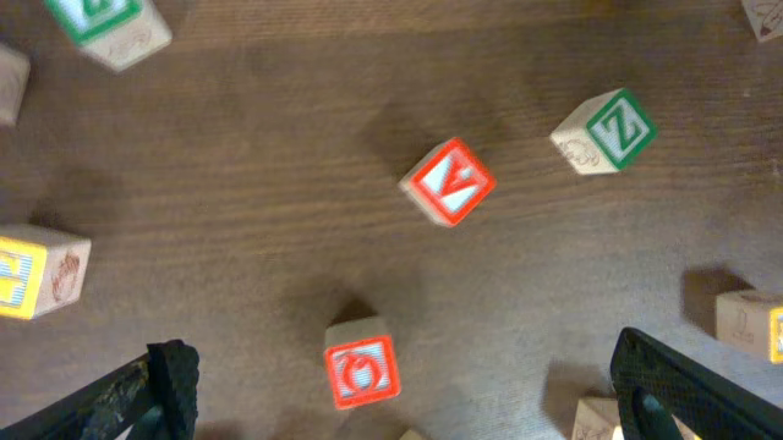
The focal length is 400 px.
Which way along the image's horizontal axis does the red-faced block @ (x=362, y=373) need to go to meet the cube @ (x=607, y=130)? Choose left or right.
1. left 2. right
-> 2
Please say whether the pale block @ (x=749, y=311) appears left or right of the red-faced block @ (x=362, y=373) in the photo.
1. left 2. right
-> 2
For reaching the cube @ (x=607, y=130), does the red-faced block @ (x=362, y=373) go up or down in the picture?
1. up 2. down
-> 1
Looking at the gripper camera image, is the red-faced block @ (x=362, y=373) narrower than 6.6cm?
1. No 2. Yes
-> 2
Which vertical direction in the frame gets the pale block @ (x=749, y=311) over to the cube @ (x=607, y=130)?
1. up 2. down
-> 1
